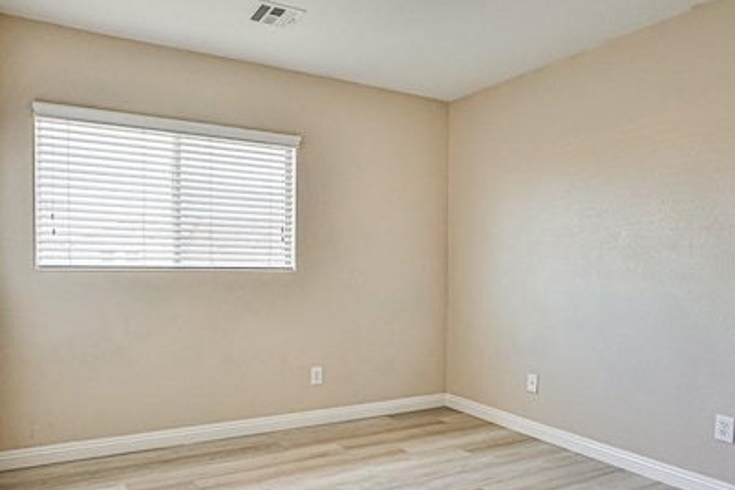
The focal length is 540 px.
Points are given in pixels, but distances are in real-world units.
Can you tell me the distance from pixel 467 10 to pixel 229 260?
2082 millimetres

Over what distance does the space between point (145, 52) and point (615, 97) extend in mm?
2864

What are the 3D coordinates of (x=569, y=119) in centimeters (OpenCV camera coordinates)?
(130, -81, 358)

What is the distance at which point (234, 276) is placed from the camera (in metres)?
3.54

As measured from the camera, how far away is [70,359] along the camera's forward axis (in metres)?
3.01

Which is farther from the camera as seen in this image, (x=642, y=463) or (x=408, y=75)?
(x=408, y=75)

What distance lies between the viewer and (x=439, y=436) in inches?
145

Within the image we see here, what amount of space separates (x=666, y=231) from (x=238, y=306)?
8.51 ft

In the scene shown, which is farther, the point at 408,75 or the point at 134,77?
the point at 408,75

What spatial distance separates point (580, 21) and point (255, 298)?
258cm

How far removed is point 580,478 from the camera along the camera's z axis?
9.92 feet

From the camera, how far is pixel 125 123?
3.17 metres

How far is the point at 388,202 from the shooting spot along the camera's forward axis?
13.9ft

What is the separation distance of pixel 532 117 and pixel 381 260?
1493mm

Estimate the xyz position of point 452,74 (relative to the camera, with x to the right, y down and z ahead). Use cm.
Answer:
(60, -122, 389)

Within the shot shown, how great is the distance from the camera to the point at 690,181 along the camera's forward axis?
2930mm

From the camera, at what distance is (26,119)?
9.55 feet

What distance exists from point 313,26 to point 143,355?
2213 mm

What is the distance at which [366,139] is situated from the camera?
162 inches

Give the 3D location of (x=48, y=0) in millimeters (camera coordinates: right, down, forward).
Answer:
(-1661, -1268, 2714)

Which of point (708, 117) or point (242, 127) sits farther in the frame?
point (242, 127)
